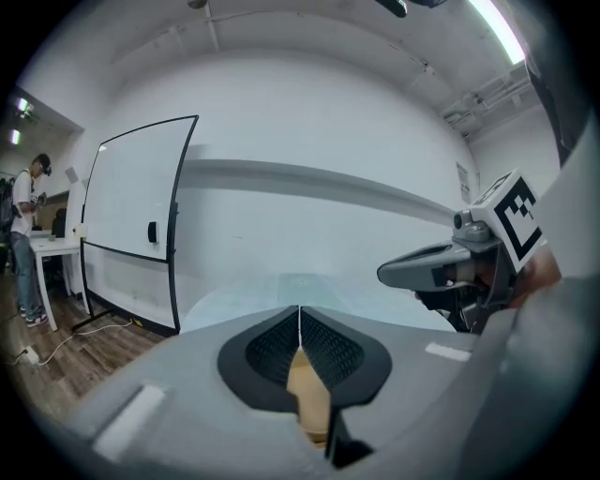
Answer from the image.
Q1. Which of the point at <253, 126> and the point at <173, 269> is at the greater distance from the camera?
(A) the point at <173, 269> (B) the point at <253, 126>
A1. (B) the point at <253, 126>

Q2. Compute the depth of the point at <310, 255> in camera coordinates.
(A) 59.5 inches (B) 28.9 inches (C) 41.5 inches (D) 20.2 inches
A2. (C) 41.5 inches

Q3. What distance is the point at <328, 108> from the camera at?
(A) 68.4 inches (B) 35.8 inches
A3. (B) 35.8 inches

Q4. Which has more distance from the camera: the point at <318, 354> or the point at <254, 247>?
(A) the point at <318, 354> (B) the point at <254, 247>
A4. (B) the point at <254, 247>

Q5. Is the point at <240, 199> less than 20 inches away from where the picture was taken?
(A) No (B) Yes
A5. (A) No

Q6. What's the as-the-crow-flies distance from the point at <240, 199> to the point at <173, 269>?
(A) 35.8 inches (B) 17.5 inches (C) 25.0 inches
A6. (C) 25.0 inches

